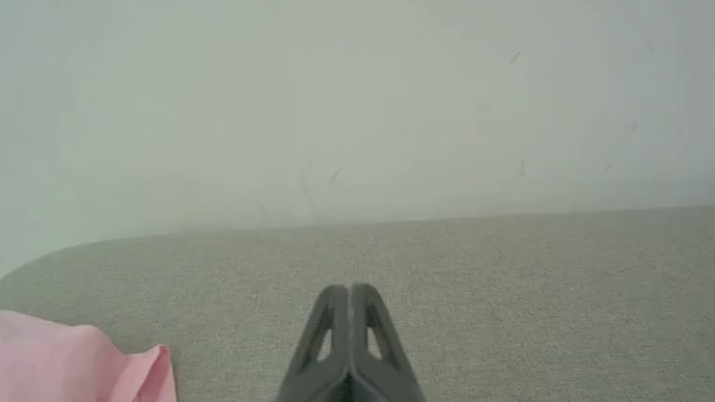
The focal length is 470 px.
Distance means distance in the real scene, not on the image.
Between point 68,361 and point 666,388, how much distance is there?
330 millimetres

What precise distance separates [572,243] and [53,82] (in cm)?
54.0

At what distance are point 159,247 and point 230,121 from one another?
0.170m

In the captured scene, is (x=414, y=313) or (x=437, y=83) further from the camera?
(x=437, y=83)

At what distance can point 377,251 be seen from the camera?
40.5cm

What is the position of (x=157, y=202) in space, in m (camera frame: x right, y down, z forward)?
(-0.247, 0.003, 0.592)

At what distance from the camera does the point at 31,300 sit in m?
0.387

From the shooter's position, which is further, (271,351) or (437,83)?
(437,83)

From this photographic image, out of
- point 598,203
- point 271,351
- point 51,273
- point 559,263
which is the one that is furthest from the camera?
point 598,203

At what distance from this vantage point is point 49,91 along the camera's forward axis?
517 mm

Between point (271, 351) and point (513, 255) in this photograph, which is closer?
point (271, 351)

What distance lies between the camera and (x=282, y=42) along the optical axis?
1.653ft

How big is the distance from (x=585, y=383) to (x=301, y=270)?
0.731ft

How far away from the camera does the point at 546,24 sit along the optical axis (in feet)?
1.644

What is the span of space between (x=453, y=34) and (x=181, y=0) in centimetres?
26.9

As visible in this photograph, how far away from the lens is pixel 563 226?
1.411 feet

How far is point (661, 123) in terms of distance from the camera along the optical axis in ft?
1.810

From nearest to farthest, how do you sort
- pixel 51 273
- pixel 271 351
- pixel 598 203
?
1. pixel 271 351
2. pixel 51 273
3. pixel 598 203

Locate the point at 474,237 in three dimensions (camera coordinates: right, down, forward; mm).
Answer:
(103, 33, 417)

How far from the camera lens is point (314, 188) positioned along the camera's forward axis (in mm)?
588

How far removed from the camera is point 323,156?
568 millimetres

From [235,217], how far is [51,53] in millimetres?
255

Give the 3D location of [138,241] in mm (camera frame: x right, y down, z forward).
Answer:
(-214, 40, 462)
